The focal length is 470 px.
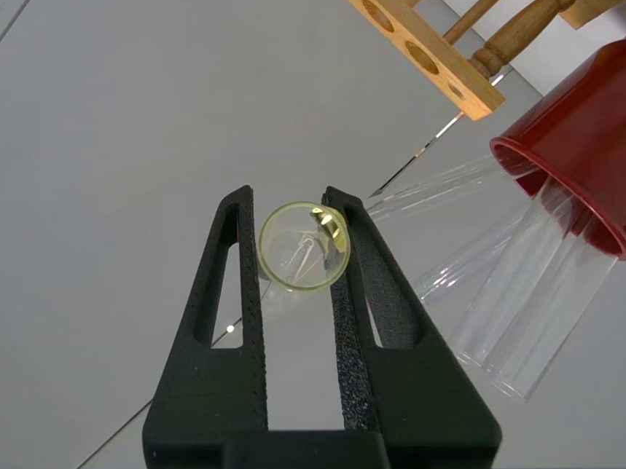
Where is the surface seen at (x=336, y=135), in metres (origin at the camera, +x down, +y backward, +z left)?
(-0.095, -0.450, -0.021)

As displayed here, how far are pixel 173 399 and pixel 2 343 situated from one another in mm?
562

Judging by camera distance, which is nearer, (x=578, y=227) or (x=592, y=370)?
(x=578, y=227)

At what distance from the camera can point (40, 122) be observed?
46.4cm

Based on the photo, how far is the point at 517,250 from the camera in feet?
0.746

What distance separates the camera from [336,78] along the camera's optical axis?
44.2cm

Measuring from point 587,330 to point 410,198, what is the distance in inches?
7.75

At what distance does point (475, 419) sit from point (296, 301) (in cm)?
41.1

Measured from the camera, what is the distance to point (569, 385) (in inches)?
18.50

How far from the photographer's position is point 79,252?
0.485m

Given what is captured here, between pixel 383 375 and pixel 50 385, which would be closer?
pixel 383 375

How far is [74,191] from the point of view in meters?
0.474

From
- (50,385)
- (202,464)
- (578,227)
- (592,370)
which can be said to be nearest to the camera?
(202,464)

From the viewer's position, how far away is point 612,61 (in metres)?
0.224

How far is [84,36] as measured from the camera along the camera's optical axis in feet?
1.472

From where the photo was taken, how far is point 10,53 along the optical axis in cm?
45.4

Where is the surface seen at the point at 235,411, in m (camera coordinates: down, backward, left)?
(0.027, -0.072, 0.012)

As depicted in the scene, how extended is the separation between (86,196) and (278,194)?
0.681 feet

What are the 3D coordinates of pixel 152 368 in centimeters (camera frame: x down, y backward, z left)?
(14.8, -50.3, 17.7)

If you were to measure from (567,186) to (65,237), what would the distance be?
1.521 feet

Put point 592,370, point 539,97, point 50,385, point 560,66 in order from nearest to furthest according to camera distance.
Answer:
point 560,66, point 539,97, point 592,370, point 50,385

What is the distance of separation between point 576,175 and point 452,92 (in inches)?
2.75

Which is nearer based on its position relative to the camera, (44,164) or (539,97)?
(539,97)
